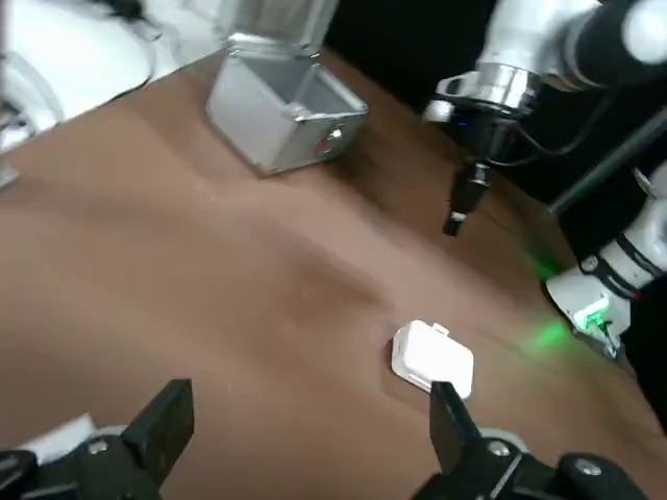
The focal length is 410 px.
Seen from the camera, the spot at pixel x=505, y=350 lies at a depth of 0.71 metres.
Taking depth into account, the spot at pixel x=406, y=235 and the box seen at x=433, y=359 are 0.32 metres apart.
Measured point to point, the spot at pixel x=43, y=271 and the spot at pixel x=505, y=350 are 0.68 metres apart.
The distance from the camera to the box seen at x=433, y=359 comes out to 0.52 metres.
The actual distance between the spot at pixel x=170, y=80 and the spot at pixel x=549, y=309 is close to 0.91 metres.
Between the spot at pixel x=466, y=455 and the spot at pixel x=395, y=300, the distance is 0.54 metres.
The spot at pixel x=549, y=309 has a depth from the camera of 0.91 metres.
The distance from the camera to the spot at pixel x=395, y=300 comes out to 0.63 metres.
